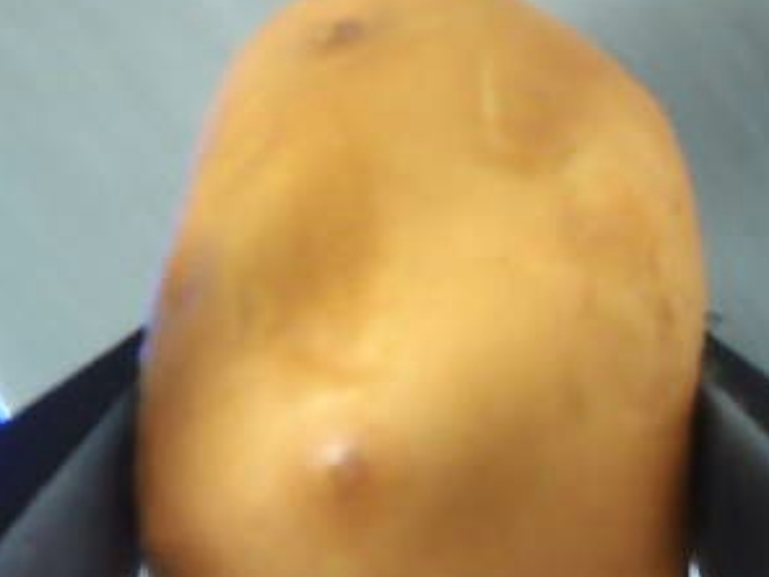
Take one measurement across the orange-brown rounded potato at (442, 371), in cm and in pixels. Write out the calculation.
Physical span ≈ 4.9 cm
Opposite edges: (145, 352), (695, 388)
Span in the image = √((695 - 145)² + (388 - 352)²) = 551 px
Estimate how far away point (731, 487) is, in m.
0.107
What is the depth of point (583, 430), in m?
0.092
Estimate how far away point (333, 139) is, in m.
0.099
